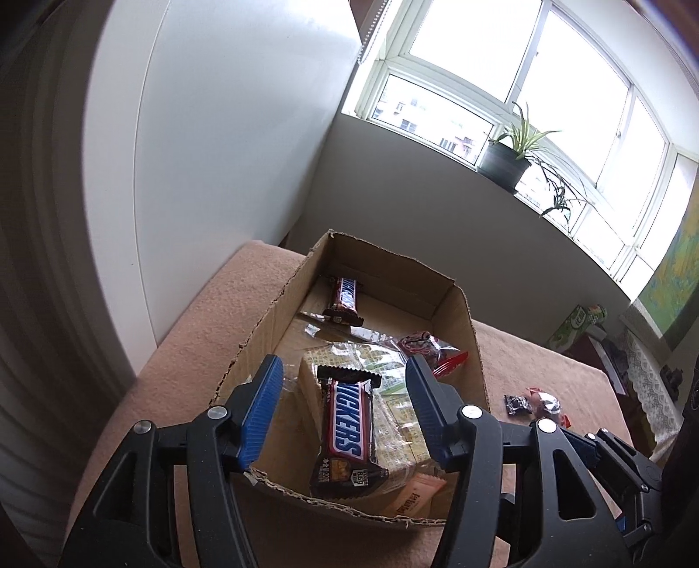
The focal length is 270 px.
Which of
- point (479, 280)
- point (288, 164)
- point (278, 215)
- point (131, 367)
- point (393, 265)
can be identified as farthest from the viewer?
point (479, 280)

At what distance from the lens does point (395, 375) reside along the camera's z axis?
19.1cm

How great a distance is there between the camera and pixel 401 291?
1.022 feet

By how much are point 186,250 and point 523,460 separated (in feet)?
0.819

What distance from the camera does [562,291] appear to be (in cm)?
77.3

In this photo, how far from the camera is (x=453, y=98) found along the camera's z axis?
3.489 ft

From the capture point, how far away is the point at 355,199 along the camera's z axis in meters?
0.704

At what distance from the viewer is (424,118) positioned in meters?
1.176

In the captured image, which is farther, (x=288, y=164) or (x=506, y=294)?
(x=506, y=294)

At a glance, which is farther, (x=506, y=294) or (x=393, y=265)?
(x=506, y=294)

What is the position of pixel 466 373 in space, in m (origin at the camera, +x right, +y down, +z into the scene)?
(0.104, 0.072, 0.205)

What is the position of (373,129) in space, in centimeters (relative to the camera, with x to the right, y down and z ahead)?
(7.3, -40.8, 59.3)

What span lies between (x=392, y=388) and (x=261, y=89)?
0.931 ft

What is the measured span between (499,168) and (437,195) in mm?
210

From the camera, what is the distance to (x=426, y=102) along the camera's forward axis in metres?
1.120

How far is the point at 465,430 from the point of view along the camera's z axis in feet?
0.224

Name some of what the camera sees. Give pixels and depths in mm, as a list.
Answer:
- cardboard box (463, 323): 249 mm

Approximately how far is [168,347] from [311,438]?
0.133 meters
